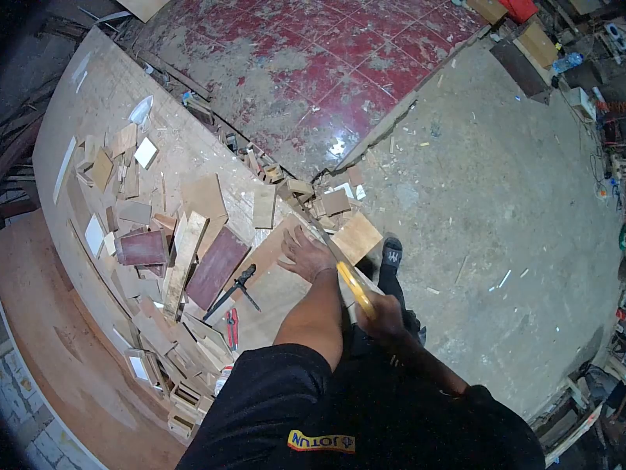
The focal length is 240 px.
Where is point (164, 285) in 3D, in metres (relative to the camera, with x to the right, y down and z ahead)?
(-0.492, 0.161, 0.672)

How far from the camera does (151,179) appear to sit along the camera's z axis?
0.657 metres

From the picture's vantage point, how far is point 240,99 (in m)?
1.163

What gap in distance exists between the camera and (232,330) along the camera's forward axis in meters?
0.654

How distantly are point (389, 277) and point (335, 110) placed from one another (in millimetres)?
925

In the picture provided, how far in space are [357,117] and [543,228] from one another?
1.619 metres

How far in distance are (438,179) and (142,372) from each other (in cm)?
174.8

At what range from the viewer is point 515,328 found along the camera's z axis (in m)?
1.336

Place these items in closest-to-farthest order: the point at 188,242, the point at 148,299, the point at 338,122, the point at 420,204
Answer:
the point at 188,242 < the point at 148,299 < the point at 338,122 < the point at 420,204

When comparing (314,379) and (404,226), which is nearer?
(314,379)

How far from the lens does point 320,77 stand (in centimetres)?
108.9

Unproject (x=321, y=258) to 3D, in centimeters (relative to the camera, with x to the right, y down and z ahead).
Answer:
(2.1, 5.6, 57.5)

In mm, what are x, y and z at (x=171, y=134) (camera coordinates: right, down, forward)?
(-456, -322, 626)

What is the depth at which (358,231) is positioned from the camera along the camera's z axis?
0.610 metres

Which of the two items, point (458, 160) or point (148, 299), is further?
point (458, 160)

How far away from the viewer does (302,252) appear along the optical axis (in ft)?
1.924

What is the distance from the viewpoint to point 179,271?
2.122ft

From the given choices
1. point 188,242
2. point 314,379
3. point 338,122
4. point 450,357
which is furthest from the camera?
point 450,357

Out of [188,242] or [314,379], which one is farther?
[188,242]

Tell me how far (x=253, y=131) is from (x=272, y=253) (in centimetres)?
85.4

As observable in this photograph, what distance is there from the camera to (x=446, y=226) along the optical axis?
1.266m

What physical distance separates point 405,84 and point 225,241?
45.76 inches

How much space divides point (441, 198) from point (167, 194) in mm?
1340
